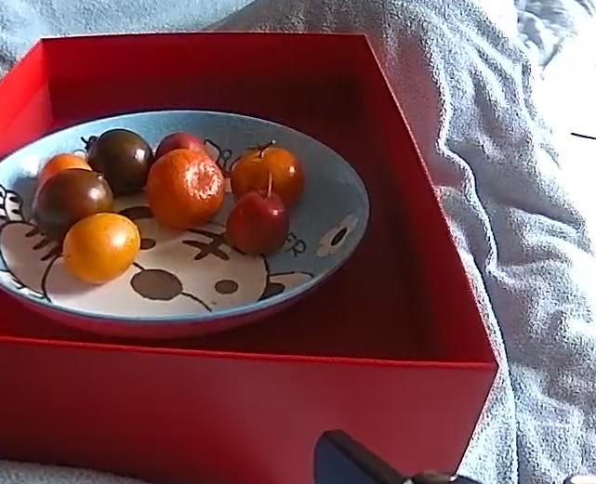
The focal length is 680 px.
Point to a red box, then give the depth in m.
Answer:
(168,390), 0.211 m

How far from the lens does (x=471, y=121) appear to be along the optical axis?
502 mm

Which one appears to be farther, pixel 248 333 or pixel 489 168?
pixel 489 168

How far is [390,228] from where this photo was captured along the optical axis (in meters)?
0.364

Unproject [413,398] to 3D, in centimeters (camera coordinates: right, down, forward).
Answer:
(3.7, 4.8, 21.2)

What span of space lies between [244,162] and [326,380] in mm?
190

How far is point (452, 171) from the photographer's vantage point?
1.616ft

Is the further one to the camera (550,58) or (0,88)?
(550,58)

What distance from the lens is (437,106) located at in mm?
487

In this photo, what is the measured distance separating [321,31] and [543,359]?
0.905 feet

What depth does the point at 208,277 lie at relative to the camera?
1.096 ft

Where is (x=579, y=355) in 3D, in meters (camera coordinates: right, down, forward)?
(0.192, 0.072, 0.434)

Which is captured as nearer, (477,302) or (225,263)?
(477,302)

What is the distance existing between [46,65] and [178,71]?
97mm

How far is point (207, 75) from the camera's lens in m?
0.490

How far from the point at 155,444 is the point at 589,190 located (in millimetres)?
593

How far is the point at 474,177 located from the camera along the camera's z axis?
1.664ft

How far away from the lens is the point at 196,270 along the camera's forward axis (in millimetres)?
337

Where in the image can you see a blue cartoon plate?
[332,247]
